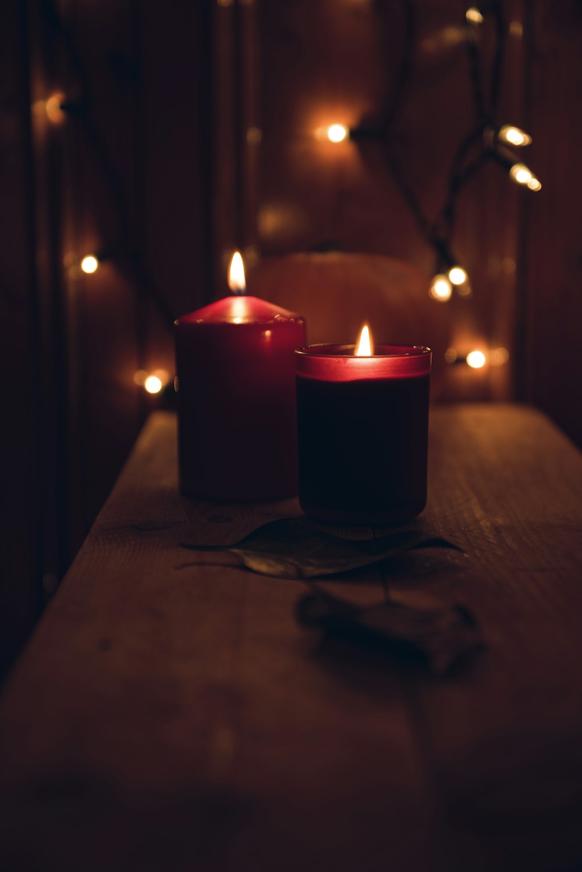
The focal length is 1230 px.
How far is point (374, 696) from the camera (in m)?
0.477
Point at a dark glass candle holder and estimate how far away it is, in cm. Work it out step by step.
Position in the image: (362, 433)
Edges: (362, 524), (363, 357)
Apparent span = √((363 - 362)² + (524 - 357)²) = 167 px
Actual span ≈ 8.9 cm
Depth = focal length · actual span / apparent span = 1230 · 8.9 / 167 = 65.6 cm
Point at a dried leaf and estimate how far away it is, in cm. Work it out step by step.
Position in the image: (316, 549)
Edges: (183, 546), (455, 546)
Apparent span = 455 - 183 = 272 px
Actual span ≈ 13.4 cm
Depth = focal length · actual span / apparent span = 1230 · 13.4 / 272 = 60.6 cm
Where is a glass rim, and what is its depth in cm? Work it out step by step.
Position in the image: (351, 345)
Edges: (295, 350), (431, 350)
Apparent span = 431 - 295 = 136 px
Actual span ≈ 7.6 cm
Depth = focal length · actual span / apparent span = 1230 · 7.6 / 136 = 68.7 cm
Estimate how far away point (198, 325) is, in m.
0.698
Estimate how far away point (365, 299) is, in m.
0.903
